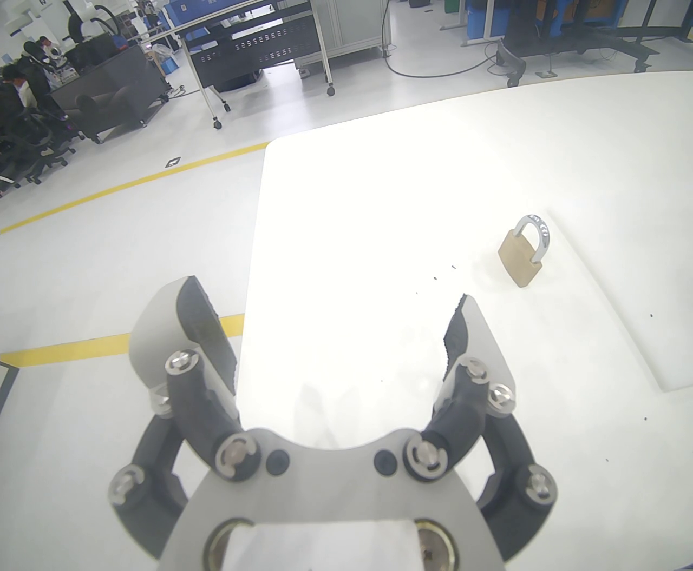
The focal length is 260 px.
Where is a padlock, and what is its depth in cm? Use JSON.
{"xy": [521, 258], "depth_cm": 24.1}
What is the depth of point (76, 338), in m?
1.226
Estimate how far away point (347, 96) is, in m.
2.056
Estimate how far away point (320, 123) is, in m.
1.898
